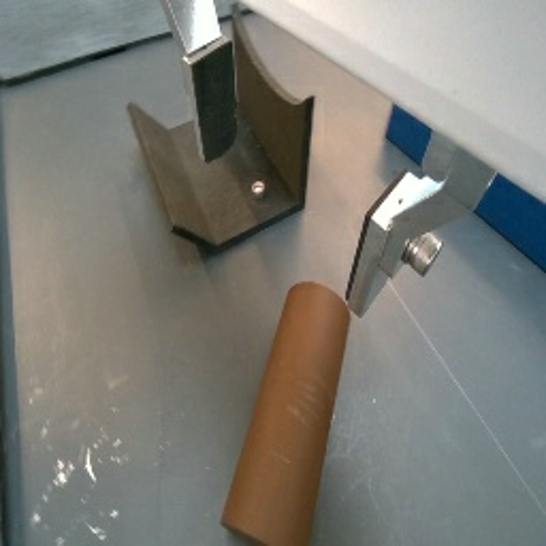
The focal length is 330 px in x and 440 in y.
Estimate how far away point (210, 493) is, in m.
0.18
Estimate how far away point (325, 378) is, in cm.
16.7
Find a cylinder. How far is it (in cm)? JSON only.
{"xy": [271, 500], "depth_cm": 14.0}
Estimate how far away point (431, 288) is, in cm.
23.5
